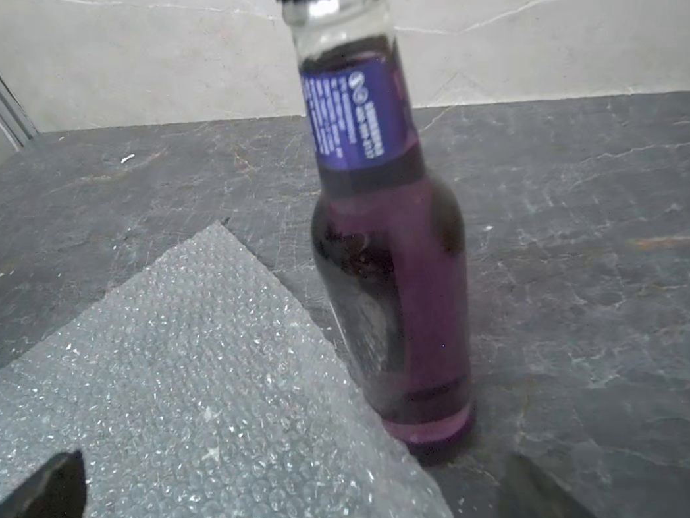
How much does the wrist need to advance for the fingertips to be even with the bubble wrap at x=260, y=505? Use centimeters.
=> 7.9 cm.
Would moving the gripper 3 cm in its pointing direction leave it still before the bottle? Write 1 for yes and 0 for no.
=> 1
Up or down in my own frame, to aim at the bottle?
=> Up.
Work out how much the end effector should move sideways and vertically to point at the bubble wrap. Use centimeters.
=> Left 2.1 cm / down 13.3 cm.
